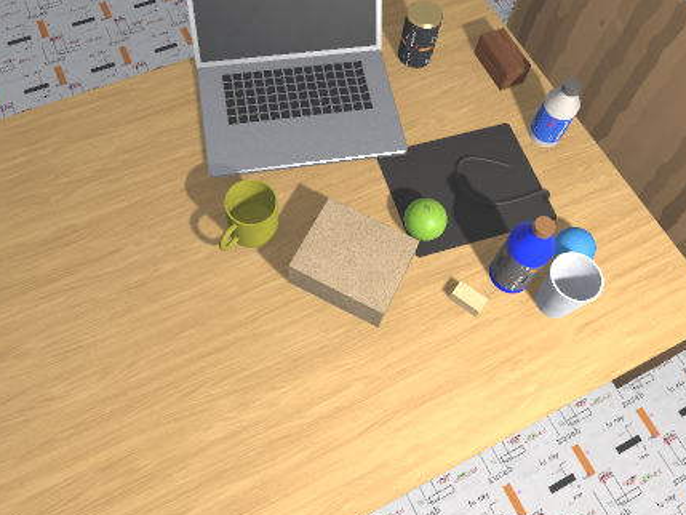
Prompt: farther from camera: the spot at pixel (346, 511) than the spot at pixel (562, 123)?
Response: no

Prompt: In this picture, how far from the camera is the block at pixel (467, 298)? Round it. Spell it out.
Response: one hundred twelve centimetres

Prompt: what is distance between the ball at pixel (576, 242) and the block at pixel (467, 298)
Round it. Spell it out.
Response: twenty centimetres

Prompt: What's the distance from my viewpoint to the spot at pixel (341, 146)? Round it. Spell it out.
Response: one hundred twenty-three centimetres

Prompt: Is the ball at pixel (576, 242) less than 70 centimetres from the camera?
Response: no

